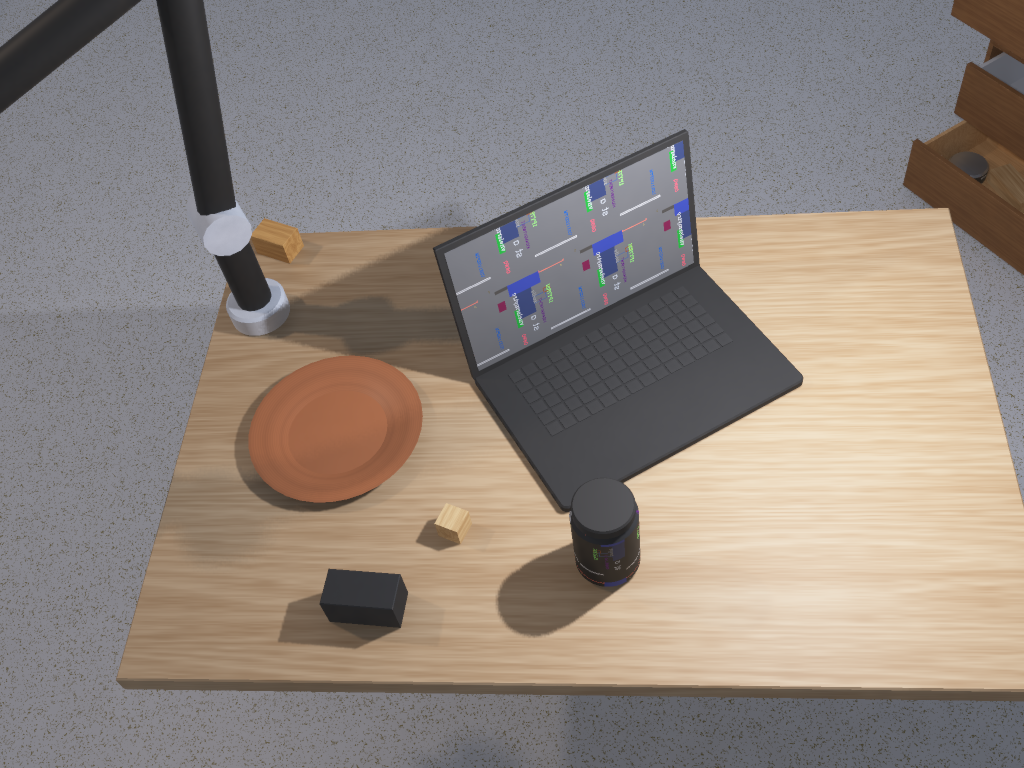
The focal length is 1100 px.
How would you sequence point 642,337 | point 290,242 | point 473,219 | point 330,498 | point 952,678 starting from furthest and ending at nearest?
point 473,219 → point 290,242 → point 642,337 → point 330,498 → point 952,678

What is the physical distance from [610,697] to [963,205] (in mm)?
1280

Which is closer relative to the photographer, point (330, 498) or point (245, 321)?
point (330, 498)

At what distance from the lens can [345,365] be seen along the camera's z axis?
142.0 cm

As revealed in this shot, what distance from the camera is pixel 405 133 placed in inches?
108.07

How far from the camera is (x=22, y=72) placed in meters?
1.090

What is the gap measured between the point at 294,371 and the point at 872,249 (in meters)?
0.779

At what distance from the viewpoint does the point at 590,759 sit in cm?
177.3

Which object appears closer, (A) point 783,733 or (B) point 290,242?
(B) point 290,242

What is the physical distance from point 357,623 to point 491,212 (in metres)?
1.493

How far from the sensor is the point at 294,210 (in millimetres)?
2623

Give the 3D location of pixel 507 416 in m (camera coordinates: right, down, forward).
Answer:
(-0.006, 0.040, 1.346)

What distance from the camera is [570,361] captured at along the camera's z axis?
1.384 metres

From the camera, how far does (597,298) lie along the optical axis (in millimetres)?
1405

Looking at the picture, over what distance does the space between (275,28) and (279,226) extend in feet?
5.706

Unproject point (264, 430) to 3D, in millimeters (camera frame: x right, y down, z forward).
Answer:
(-310, 58, 1373)

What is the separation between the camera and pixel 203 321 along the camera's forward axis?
2.441 m
